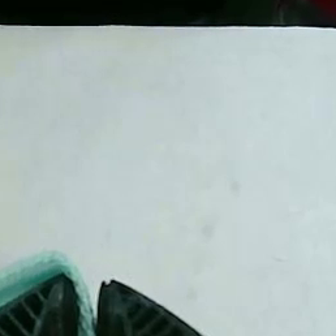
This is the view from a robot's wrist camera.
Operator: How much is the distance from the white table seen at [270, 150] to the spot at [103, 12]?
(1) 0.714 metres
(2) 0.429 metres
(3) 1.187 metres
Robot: (2) 0.429 metres
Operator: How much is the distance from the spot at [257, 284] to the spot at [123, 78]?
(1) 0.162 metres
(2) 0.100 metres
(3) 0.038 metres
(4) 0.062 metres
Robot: (1) 0.162 metres
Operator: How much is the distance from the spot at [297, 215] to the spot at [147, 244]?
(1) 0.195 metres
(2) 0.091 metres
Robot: (2) 0.091 metres
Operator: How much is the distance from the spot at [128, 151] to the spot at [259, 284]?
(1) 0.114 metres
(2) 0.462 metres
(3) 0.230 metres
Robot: (1) 0.114 metres
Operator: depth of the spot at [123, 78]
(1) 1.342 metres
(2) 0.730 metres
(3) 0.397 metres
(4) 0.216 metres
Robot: (3) 0.397 metres
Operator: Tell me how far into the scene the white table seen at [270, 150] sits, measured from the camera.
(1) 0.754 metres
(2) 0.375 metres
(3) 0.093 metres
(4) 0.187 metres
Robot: (2) 0.375 metres
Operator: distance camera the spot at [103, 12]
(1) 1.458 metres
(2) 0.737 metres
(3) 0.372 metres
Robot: (2) 0.737 metres
